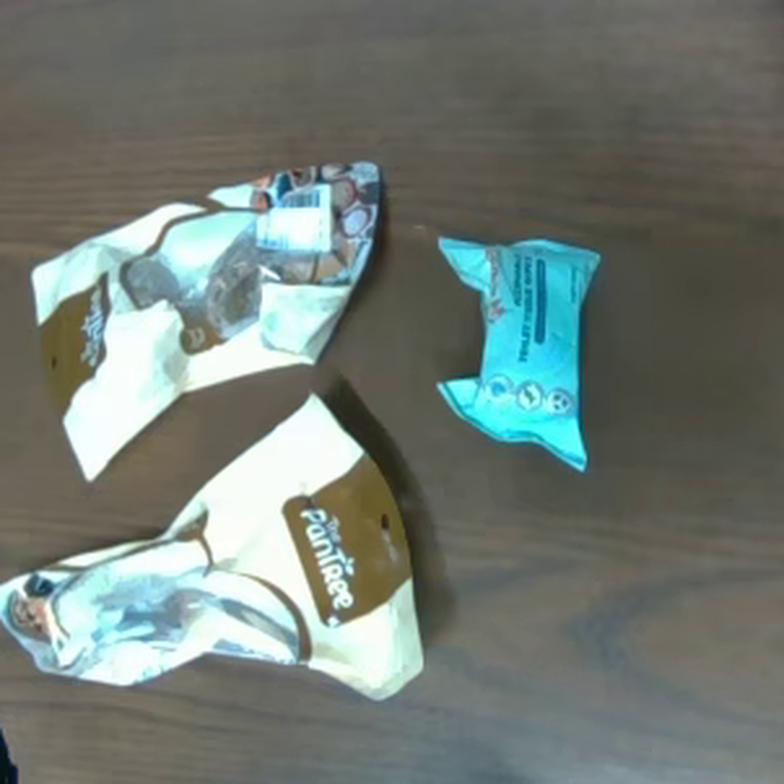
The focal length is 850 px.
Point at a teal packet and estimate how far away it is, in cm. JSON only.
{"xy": [520, 401], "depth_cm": 40.4}
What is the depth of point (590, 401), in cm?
44.3
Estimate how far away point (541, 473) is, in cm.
43.9
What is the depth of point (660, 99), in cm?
47.8
